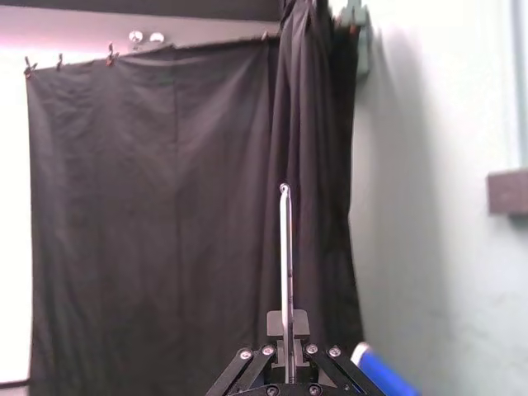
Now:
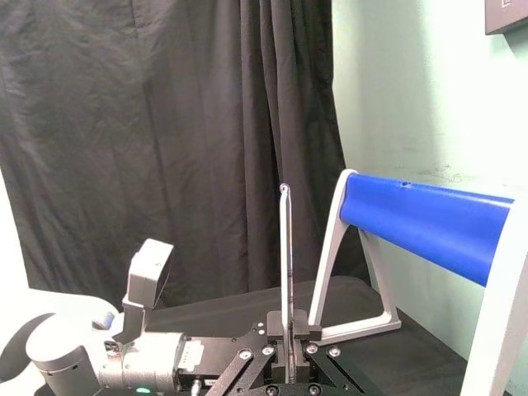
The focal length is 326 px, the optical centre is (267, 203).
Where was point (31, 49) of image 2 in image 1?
[85, 151]
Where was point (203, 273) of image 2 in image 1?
[207, 380]
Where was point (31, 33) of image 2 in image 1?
[88, 139]
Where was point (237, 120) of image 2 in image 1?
[258, 235]
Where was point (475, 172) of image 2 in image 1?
[484, 332]
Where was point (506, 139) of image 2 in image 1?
[512, 311]
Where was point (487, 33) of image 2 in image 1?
[489, 215]
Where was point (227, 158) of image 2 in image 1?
[244, 269]
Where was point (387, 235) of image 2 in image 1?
out of view
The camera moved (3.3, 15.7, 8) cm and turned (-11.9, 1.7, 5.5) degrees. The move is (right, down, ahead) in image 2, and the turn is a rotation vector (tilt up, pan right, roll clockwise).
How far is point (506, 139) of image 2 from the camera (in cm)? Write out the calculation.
Same point in image 1: (512, 311)
Lens distortion: small
With the camera's turn undone = (512, 311) rotated by (11.9, -1.7, -5.5) degrees = (494, 217)
Disparity in y = 217 - 139 = 78 px
Pixels from centre = 217 - 203 = 14 px
Depth = (focal length · move down - pixels from centre · move ahead) / disparity = (326 · 15.7 - 14 · 8) / 78 = (5118.2 - 112) / 78 = 5006.2 / 78 = 64.2 cm
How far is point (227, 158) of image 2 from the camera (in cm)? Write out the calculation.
Same point in image 1: (244, 269)
Lens distortion: small
With the camera's turn undone = (244, 269) rotated by (11.9, -1.7, -5.5) degrees = (238, 203)
Disparity in y = 203 - 158 = 45 px
Pixels from centre = 203 - 203 = 0 px
Depth = (focal length · move down - pixels from centre · move ahead) / disparity = (326 · 15.7 - 0 · 8) / 45 = (5118.2 - 0) / 45 = 5118.2 / 45 = 113.7 cm
